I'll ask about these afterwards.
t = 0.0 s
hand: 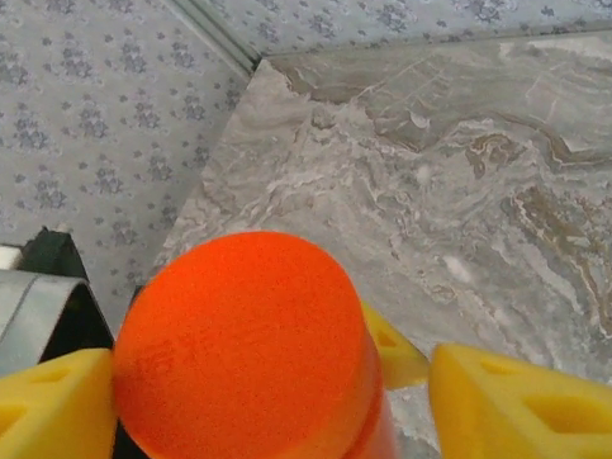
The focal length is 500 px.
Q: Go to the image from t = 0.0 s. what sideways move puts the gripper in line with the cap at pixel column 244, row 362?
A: Just about 0.5 centimetres to the left.
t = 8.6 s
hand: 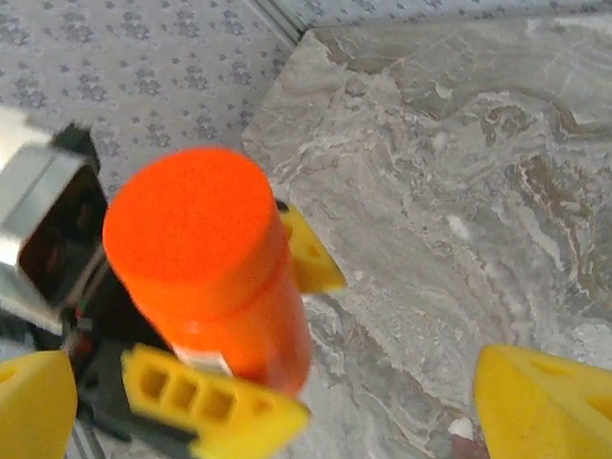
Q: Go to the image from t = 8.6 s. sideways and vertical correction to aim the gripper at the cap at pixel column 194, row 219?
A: Needs 2.1 centimetres to the left and 0.5 centimetres up to point at the cap at pixel column 194, row 219.
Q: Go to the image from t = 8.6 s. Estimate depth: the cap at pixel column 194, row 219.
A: 13.6 centimetres from the camera.
